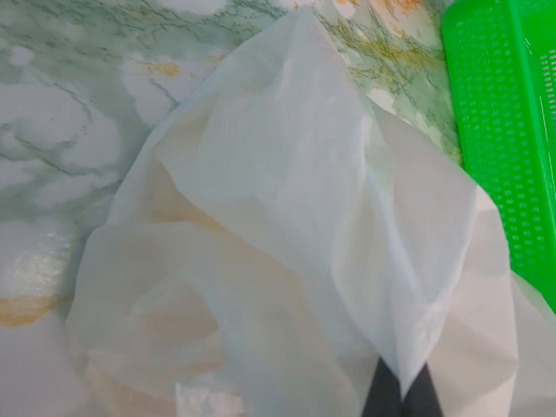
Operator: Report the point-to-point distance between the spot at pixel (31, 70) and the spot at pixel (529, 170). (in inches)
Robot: 11.9 inches
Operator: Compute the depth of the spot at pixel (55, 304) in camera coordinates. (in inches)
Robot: 8.2 inches
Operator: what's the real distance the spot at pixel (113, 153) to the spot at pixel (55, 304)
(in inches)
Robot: 2.5 inches
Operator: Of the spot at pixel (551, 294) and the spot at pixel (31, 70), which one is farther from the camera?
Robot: the spot at pixel (551, 294)
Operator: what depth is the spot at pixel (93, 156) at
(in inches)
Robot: 8.5 inches
